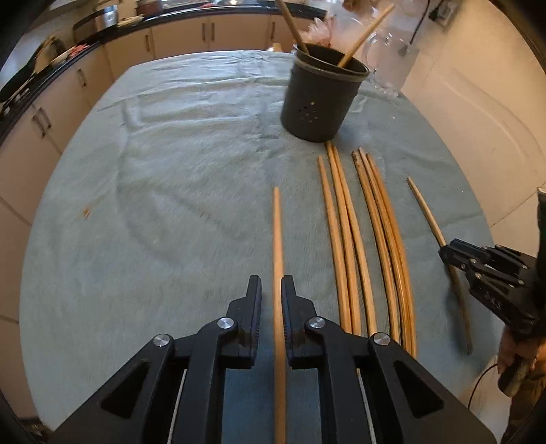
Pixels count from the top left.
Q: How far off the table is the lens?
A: The lens's height over the table is 0.154 m.
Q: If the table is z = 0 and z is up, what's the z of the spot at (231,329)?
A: The spot at (231,329) is 0.070 m above the table.
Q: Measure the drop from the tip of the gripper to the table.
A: The tool tip's height over the table is 0.022 m.
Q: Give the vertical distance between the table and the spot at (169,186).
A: The spot at (169,186) is 0.000 m above the table.
